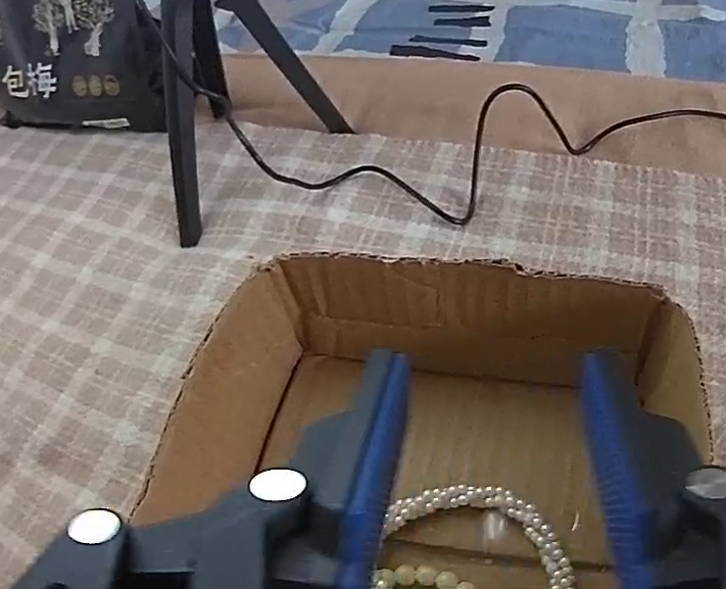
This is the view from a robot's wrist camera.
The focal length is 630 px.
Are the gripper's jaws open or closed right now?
Open

Camera-to-box seen at (468, 303) range, in centimetres? A rough figure will do.
24 cm

depth from camera for the tripod seen at (182, 99)
[centimetres] A rough figure will do.
34 cm

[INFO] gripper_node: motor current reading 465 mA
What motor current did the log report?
465 mA

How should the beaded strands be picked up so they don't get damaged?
Gently, without yanking the strands

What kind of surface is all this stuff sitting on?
A checked, light-coloured cloth

The black bag seen at (54, 48) is how far from the camera, in centimetres? A rough figure will do.
43 cm

Depth to pixel (434, 565), please. [centimetres] A rough figure will do.
22 cm

